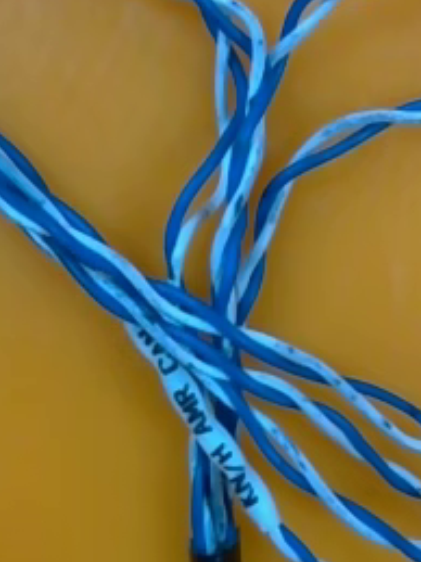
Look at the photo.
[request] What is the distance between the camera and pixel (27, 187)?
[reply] ~7.8cm
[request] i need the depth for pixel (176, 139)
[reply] ~8.3cm
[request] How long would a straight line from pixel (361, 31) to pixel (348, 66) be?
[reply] ~0.3cm
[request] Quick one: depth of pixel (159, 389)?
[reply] ~8.5cm
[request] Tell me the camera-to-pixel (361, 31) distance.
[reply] ~8.2cm
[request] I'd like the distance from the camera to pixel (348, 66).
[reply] ~8.2cm
